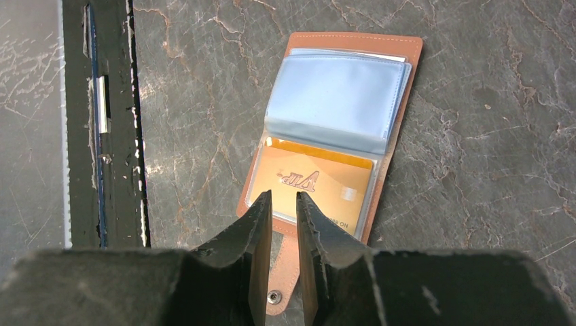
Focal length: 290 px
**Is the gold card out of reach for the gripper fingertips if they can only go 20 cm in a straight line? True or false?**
false

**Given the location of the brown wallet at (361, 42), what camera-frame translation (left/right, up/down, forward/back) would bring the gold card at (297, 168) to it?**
4.6 cm to the right, 9.1 cm up, 0.8 cm back

